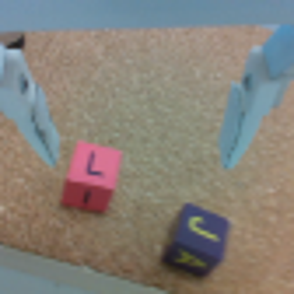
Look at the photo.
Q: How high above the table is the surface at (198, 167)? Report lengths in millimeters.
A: It's 0mm up.
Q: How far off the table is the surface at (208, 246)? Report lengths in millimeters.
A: It's 34mm up.
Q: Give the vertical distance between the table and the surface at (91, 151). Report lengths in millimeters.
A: It's 34mm up.
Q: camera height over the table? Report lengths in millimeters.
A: The camera is at 255mm.
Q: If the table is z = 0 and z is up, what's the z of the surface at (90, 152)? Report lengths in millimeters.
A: It's 34mm up.
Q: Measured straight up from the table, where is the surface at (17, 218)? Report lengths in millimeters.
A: Its height is 0mm.
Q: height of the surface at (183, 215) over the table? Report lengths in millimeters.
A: Its height is 34mm.
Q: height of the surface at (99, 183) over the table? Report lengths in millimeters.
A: It's 34mm up.
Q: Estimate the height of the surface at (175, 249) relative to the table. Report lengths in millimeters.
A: Its height is 24mm.
